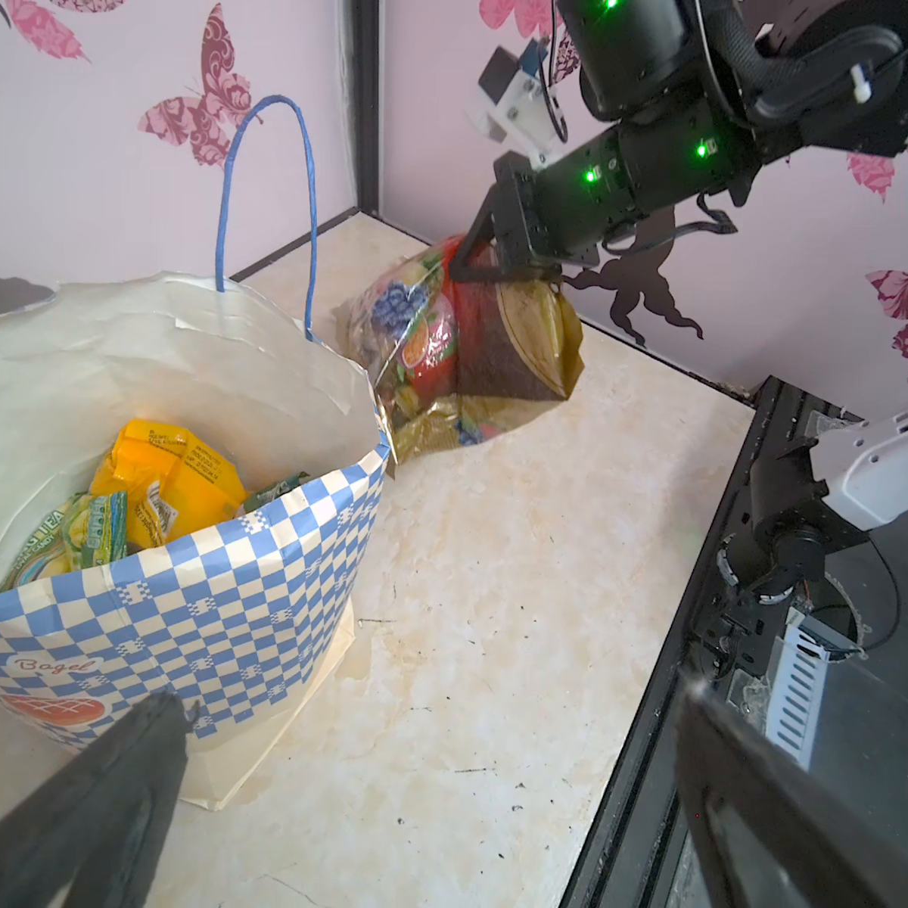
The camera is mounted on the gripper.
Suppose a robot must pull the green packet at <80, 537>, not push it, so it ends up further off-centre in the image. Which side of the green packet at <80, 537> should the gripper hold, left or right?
left
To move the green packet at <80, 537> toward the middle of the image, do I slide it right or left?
right
